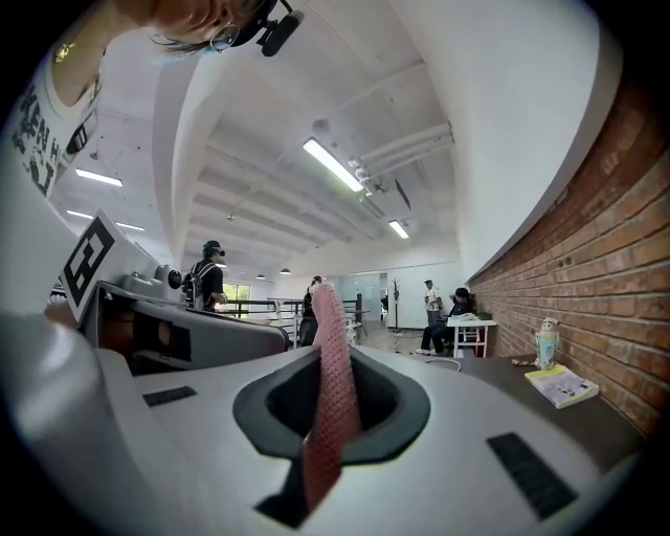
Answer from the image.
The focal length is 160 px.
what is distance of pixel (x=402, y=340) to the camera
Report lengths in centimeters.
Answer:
It's roughly 391.1 cm from the lens.
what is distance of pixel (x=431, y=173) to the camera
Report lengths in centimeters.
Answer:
It's roughly 235.8 cm from the lens.
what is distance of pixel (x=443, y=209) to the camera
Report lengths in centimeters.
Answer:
It's roughly 343.0 cm from the lens.
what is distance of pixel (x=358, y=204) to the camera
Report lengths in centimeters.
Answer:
It's roughly 396.6 cm from the lens.
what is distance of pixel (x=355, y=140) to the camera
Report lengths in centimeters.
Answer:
It's roughly 196.9 cm from the lens.
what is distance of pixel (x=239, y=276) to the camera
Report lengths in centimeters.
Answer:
It's roughly 516.4 cm from the lens.
